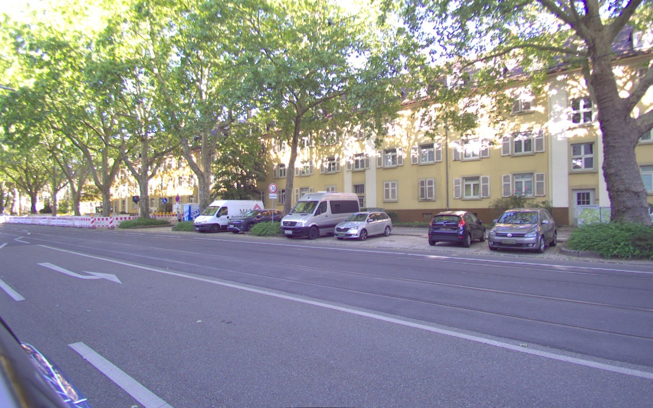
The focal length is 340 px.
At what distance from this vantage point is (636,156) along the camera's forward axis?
37.9 feet

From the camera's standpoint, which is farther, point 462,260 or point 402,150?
point 402,150

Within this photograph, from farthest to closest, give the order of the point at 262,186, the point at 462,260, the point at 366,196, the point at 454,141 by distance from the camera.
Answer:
the point at 262,186, the point at 366,196, the point at 454,141, the point at 462,260

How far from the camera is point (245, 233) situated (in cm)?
2268

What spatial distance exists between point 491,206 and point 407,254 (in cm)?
1662

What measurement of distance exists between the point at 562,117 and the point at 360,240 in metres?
16.4

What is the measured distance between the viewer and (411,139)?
29.0 metres

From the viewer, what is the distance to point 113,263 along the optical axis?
32.7ft

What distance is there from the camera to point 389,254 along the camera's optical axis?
11.6 meters

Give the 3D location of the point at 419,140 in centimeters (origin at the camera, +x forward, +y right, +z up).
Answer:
(2856, 829, 508)

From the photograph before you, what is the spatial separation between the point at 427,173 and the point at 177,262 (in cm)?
2275

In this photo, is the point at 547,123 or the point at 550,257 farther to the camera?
the point at 547,123

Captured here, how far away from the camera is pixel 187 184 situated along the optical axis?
50342 mm

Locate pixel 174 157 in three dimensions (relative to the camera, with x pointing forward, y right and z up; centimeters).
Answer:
(4330, -1876, 563)

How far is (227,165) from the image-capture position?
1445 inches

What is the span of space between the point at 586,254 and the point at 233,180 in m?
31.8

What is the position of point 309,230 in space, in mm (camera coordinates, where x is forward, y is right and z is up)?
(18207, -644, -1423)

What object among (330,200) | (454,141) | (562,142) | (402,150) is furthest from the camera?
(402,150)

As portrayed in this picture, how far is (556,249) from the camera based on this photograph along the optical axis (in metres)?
13.1

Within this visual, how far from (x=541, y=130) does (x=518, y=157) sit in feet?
7.09

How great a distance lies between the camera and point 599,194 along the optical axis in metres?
21.1

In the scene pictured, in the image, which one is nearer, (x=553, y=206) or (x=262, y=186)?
(x=553, y=206)

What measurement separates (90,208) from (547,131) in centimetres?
8549
